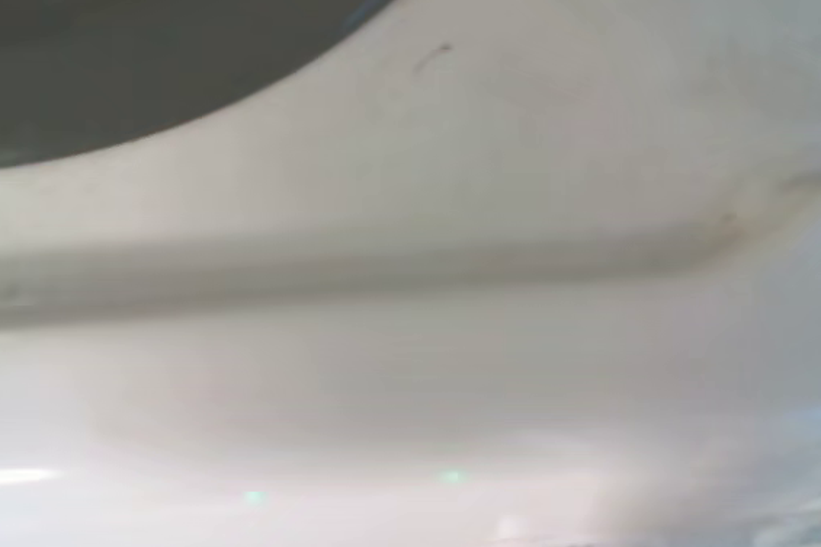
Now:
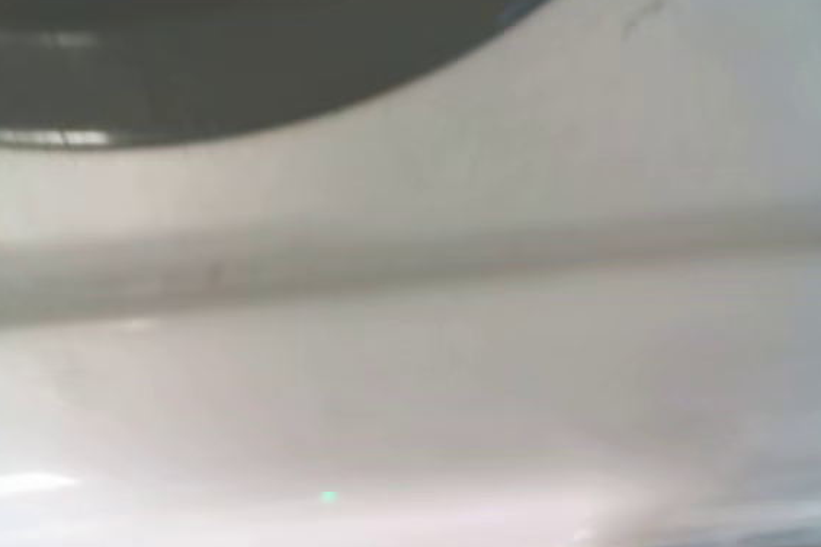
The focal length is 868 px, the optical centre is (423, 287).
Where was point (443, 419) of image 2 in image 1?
[215, 435]
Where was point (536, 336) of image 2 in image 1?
[304, 358]
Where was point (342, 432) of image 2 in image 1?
[116, 446]
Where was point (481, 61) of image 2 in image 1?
[278, 101]
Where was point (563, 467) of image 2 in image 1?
[333, 480]
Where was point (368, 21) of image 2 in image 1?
[169, 60]
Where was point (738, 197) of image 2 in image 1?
[511, 233]
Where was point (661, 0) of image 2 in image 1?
[448, 51]
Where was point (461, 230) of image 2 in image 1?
[253, 258]
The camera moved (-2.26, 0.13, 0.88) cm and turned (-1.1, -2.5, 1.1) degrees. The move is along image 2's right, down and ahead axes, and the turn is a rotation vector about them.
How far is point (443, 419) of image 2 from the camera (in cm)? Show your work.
Match in image 1: (215, 435)
Lens distortion: small
Corrected for the turn = (215, 435) rotated by (1.1, 2.5, -1.1) degrees = (258, 420)
Disparity in x = 258 − 443 = -185 px
Pixels from centre = 258 − 423 = -165 px
Depth = (focal length × move right − pixels from centre × move ahead) / disparity = (868 × (-2.26) − (-165) × 0.88) / (-185) = (-1961.68 − (-145.2)) / (-185) = -1816.48 / (-185) = 9.8 cm
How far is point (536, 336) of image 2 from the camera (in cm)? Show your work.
Match in image 1: (304, 358)
Lens distortion: small
Corrected for the turn = (304, 358) rotated by (1.1, 2.5, -1.1) degrees = (344, 343)
Disparity in x = 344 − 536 = -192 px
Pixels from centre = 344 − 423 = -79 px
Depth = (focal length × move right − pixels from centre × move ahead) / disparity = (868 × (-2.26) − (-79) × 0.88) / (-192) = (-1961.68 − (-69.52)) / (-192) = -1892.16 / (-192) = 9.9 cm
